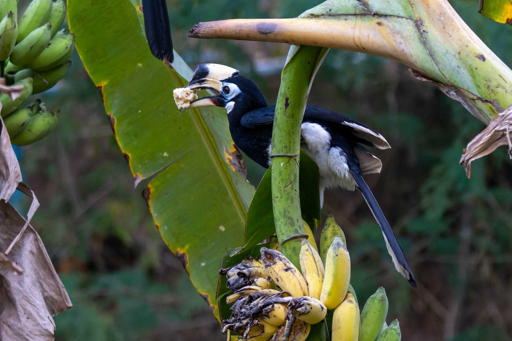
Next: the ripe yellow banana seen at (336, 274) or the unripe green banana seen at (44, 75), which is closer to the camera? The ripe yellow banana is the nearer one.
In this picture, how far from the camera is the green banana stem seen at (291, 147)? Looks like 101.3 cm.
With the gripper opened to 8 cm, will the green banana stem seen at (291, 147) fit between the fingers? Write 1 for yes and 0 for no. 1
How broad is the ripe yellow banana seen at (336, 274)? roughly 3.3 cm
How wide is the unripe green banana seen at (44, 75), for grasping purposes? roughly 3.5 cm
